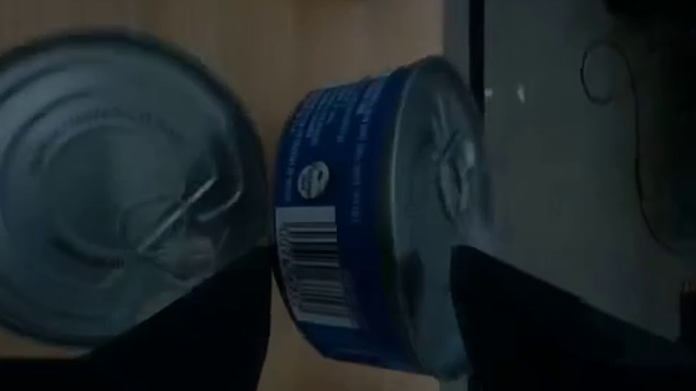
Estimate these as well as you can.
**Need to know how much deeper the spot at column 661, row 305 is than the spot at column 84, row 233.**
204.6 cm

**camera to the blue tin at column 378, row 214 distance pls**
9.4 cm

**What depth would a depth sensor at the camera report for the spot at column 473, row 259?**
9.9 cm

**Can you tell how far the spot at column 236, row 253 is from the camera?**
14.2 cm

